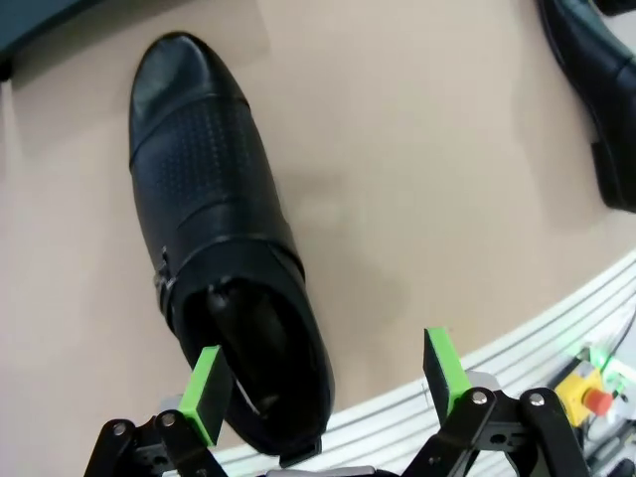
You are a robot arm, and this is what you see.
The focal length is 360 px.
Operator: Please tell me the depth of the aluminium rail at (556, 318) as seen from the camera. Measure in metres. Answer in a sentence.
Robot: From the lens, the aluminium rail at (556, 318) is about 0.448 m away.
Operator: Would you say the surface at (476, 315) sits under 0.2 m away from the camera?
Robot: No.
Operator: Tell me how far into the scene the surface at (357, 205) sits, measured from the camera. Measure in metres. Answer in a sentence.
Robot: Looking through the camera, the surface at (357, 205) is about 0.254 m away.
